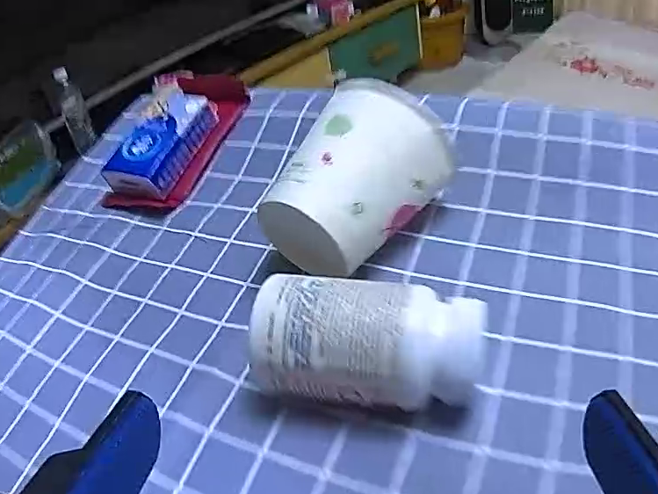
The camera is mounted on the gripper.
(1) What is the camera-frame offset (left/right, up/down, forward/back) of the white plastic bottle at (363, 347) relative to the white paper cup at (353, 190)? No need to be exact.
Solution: 5 mm right / 62 mm down / 60 mm back
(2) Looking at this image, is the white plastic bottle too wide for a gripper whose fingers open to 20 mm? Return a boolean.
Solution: True
